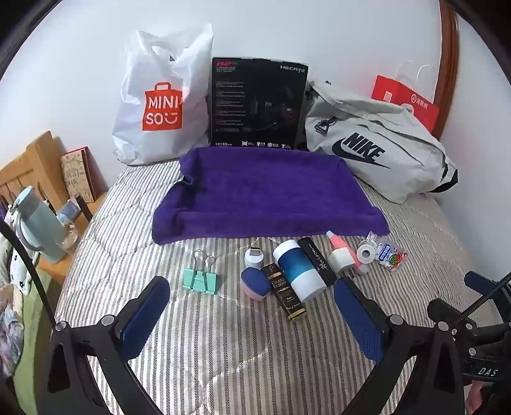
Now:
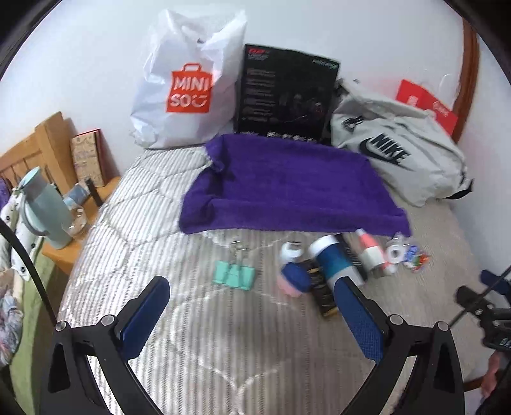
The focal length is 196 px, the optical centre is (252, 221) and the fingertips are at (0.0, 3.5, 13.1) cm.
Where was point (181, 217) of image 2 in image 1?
[153, 230]
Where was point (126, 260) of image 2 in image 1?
[110, 270]
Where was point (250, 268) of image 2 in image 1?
[214, 274]
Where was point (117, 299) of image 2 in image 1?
[101, 305]
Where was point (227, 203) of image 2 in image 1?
[195, 214]
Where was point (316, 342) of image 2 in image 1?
[279, 343]
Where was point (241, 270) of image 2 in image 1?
[206, 276]
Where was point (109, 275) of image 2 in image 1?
[95, 284]
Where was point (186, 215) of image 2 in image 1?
[157, 228]
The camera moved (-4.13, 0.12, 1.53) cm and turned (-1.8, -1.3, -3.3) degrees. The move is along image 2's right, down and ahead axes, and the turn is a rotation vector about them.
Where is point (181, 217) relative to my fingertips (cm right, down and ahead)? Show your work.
Same point in image 1: (153, 230)
Lens distortion: too large to triangulate
Depth by eye ≈ 23.3 cm
Right of the camera ≈ -8.9 cm
Down from the camera ≈ -0.5 cm
From the fingertips = (right, down, depth) - fingertips = (-8.9, -0.5, 23.3) - (0.0, 3.5, 13.1) = (-8.9, -4.0, 10.2) cm
Between the fingers? no
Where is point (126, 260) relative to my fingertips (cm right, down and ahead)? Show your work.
Same point in image 1: (110, 270)
Lens distortion: too large to triangulate
Depth by eye ≈ 21.7 cm
Right of the camera ≈ -16.6 cm
Down from the camera ≈ 5.1 cm
From the fingertips = (right, down, depth) - fingertips = (-16.6, 5.1, 21.7) - (0.0, 3.5, 13.1) = (-16.6, 1.6, 8.6) cm
Between the fingers? no
